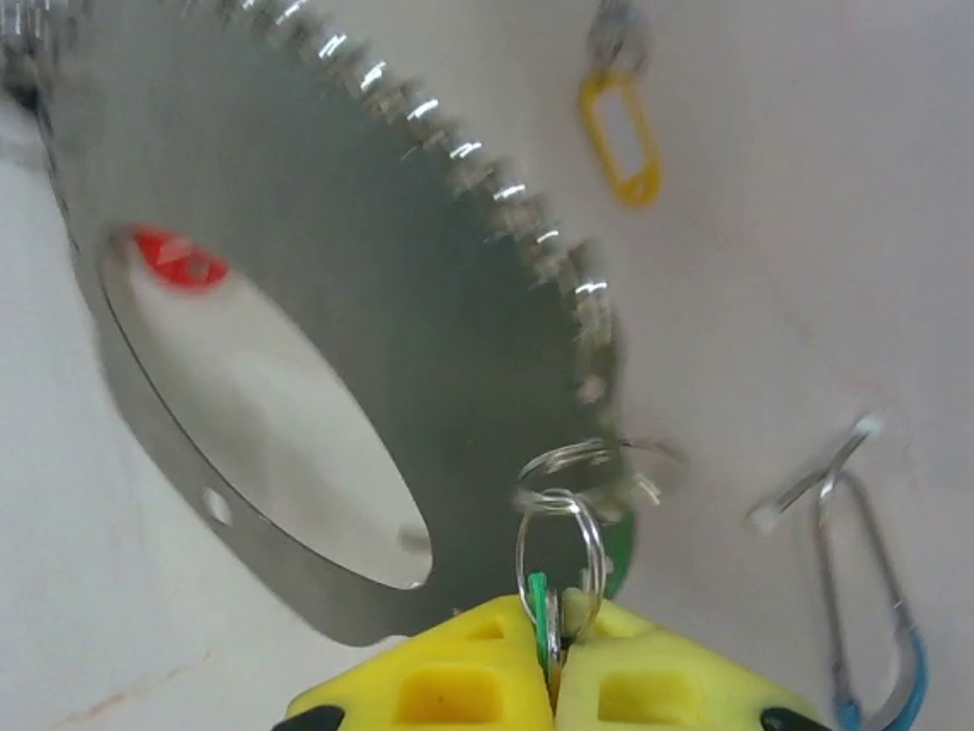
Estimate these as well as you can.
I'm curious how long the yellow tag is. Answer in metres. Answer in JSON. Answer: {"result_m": 0.048}
